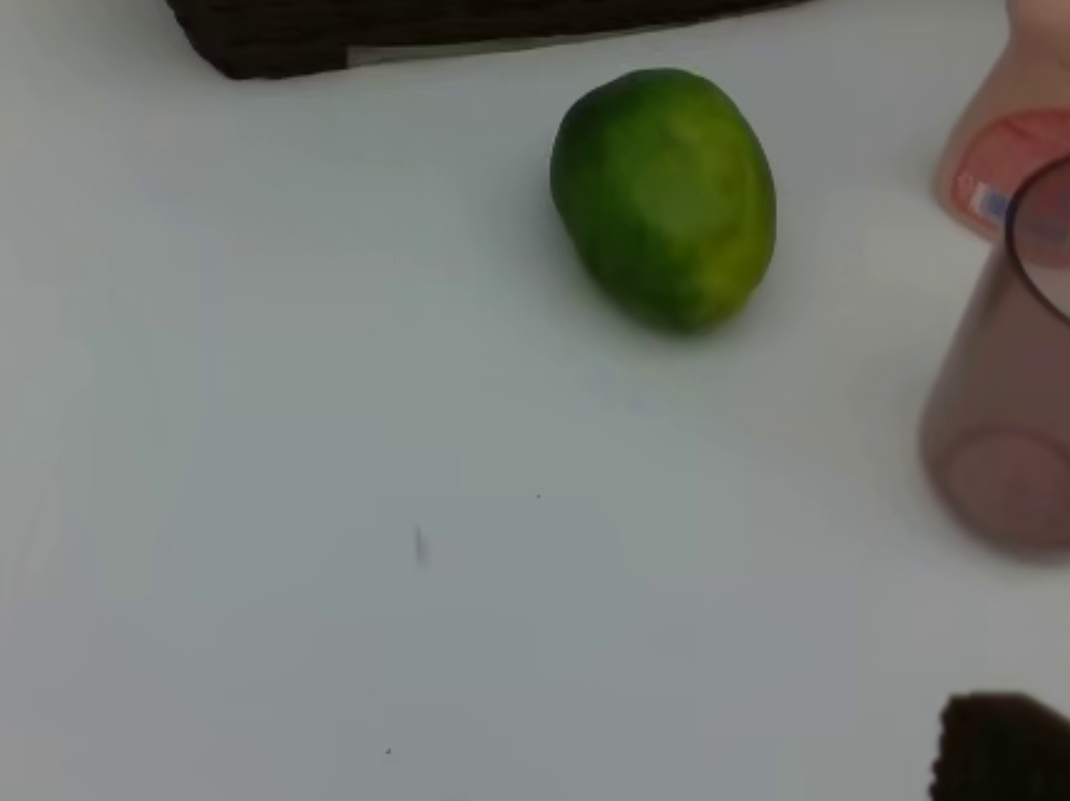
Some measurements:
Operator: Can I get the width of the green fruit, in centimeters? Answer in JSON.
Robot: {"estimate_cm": 6.2}
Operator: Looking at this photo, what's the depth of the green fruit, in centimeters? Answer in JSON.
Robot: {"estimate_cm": 43.9}
